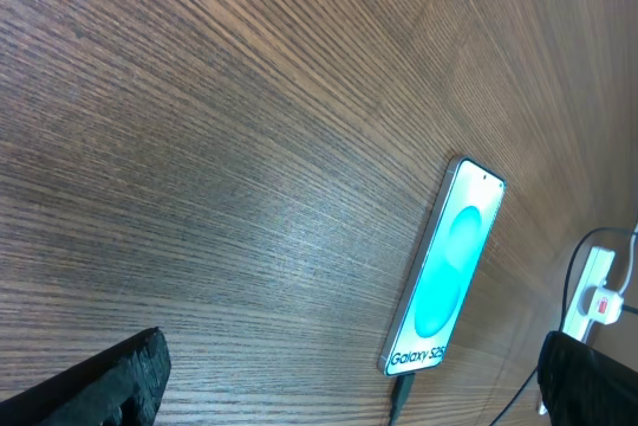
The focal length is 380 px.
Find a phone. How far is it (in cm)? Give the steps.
Position in the image: (470, 195)
Edge pixels: (406, 372), (481, 166)
Size in the image = sqrt((481 - 406)^2 + (372 - 166)^2) = 219 px
Actual size ≈ 14.5 cm
Depth = focal length * actual size / size in the image = 380 * 14.5 / 219 = 25.2 cm
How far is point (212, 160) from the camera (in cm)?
13.1
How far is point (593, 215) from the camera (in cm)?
52.7
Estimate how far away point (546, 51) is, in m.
0.283
